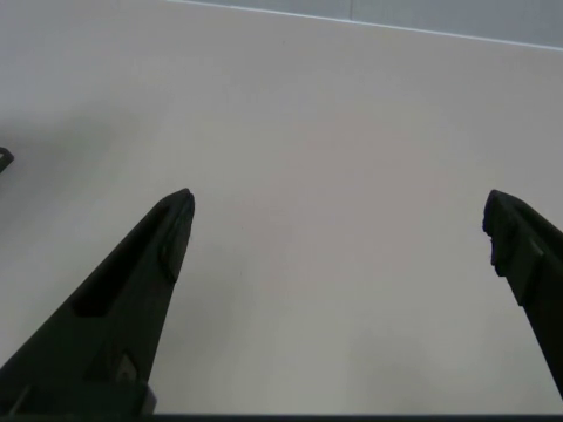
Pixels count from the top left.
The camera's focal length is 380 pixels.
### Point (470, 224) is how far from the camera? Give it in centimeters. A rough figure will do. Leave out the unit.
35

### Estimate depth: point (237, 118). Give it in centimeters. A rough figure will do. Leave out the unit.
45

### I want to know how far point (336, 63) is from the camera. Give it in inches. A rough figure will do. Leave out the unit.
19

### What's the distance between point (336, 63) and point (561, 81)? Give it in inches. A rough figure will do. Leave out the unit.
11

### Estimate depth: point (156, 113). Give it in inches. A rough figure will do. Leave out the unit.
18

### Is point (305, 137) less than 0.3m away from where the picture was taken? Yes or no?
No.

